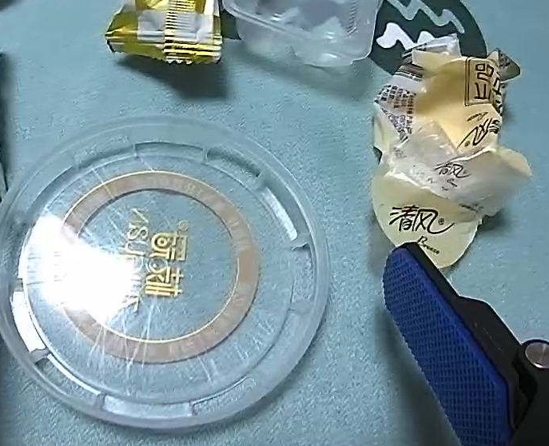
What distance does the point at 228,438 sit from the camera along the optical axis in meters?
0.117

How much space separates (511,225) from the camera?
0.539ft

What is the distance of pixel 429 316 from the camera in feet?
0.333

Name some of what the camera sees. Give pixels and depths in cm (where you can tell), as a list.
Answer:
- clear round plastic lid (154, 272)
- cream wrapper (447, 147): 14.6 cm

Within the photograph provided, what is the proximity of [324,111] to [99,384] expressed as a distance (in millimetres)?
115

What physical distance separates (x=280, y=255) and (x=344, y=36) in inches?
3.91

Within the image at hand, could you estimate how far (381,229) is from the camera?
153 millimetres

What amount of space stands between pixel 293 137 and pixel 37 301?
0.096 meters

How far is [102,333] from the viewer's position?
121 millimetres

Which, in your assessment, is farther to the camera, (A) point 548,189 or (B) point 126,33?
(A) point 548,189

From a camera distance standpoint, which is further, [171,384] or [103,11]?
[103,11]

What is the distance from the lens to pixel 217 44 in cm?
14.9

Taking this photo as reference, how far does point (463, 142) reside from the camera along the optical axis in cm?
14.7

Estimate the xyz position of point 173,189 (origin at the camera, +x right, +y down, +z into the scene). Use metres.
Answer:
(-0.030, -0.010, 0.145)

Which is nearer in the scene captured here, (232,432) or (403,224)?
(232,432)

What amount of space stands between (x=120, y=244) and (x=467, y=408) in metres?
0.098

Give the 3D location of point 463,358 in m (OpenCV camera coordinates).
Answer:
(0.036, 0.027, 0.087)

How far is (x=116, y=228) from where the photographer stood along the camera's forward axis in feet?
0.444
